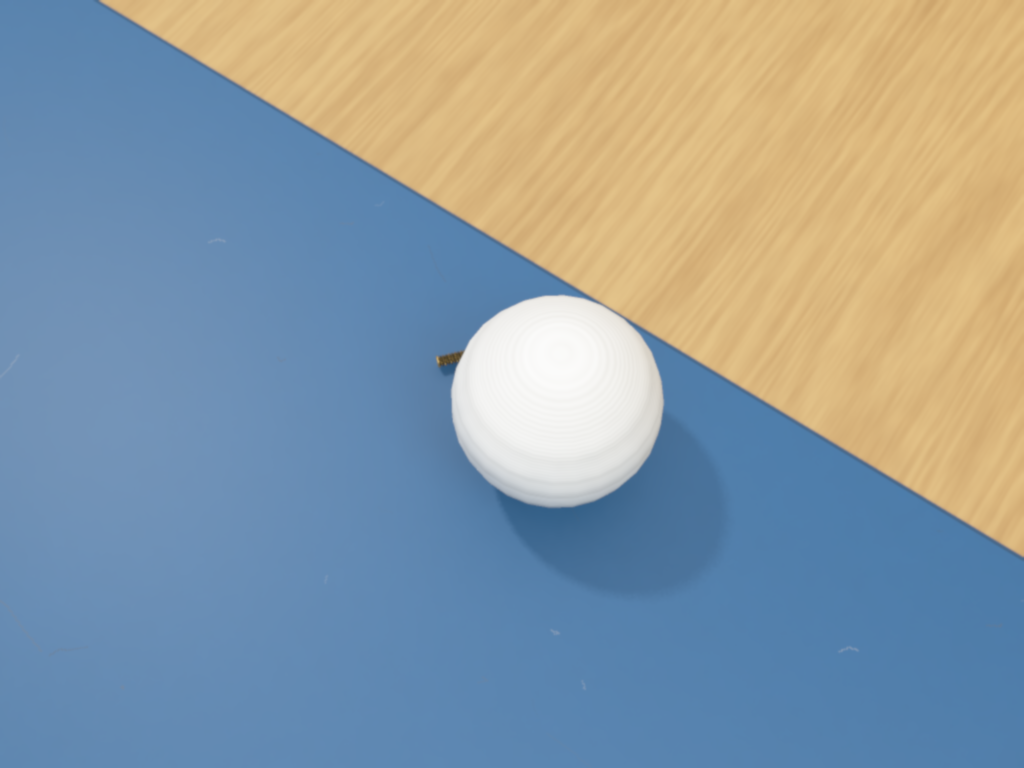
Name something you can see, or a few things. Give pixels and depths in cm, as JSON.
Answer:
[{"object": "ball", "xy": [557, 401], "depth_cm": 23.1}]

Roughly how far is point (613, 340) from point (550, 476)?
0.096 feet

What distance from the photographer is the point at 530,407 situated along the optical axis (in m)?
0.23

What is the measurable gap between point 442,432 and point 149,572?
69mm

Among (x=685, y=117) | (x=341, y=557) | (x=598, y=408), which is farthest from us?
(x=685, y=117)

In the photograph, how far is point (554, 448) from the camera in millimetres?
233

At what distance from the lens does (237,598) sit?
0.26 metres

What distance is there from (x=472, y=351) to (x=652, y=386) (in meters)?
0.04

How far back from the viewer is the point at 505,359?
0.24 metres

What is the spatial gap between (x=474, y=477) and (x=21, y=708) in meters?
0.10

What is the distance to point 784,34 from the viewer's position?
1.40 m

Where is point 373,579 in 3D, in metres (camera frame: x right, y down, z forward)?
(-0.029, 0.041, 0.259)

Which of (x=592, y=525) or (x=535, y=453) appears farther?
(x=592, y=525)

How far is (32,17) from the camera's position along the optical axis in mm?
326

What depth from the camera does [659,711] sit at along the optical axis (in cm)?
24.7

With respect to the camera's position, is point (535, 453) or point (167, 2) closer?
point (535, 453)

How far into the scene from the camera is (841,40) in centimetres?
139.5

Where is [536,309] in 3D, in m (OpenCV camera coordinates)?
(0.005, -0.015, 0.242)
